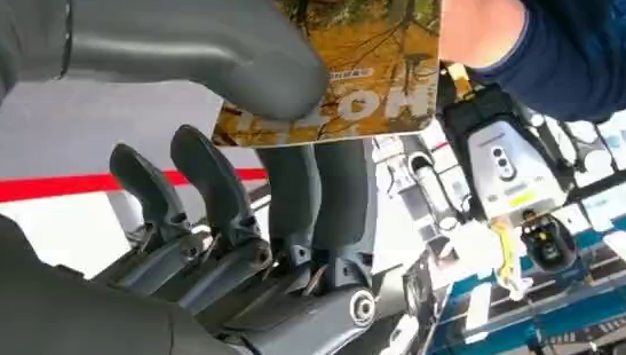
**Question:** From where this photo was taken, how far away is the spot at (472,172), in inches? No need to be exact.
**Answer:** 74 in

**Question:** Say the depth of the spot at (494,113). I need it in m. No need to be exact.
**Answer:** 1.90 m

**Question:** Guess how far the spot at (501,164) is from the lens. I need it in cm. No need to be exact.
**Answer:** 185 cm

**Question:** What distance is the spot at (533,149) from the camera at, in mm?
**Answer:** 1829 mm

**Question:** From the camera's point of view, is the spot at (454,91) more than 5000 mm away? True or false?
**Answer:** False

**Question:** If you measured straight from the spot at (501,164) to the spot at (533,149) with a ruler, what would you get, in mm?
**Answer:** 125 mm

